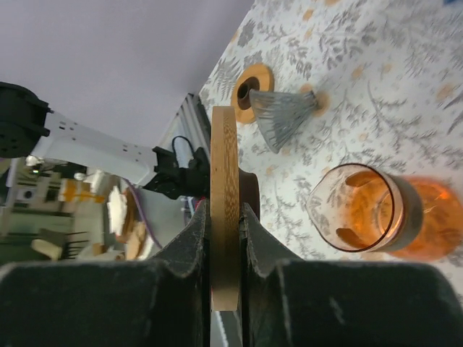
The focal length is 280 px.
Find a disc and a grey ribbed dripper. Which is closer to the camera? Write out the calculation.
Disc: pixel (224, 243), depth ≈ 11.2 cm
Grey ribbed dripper: pixel (280, 112), depth ≈ 41.5 cm
Comparison: 11.2 < 41.5
Closer: disc
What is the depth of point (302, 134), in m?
0.45
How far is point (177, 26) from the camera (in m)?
0.68
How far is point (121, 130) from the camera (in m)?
0.85
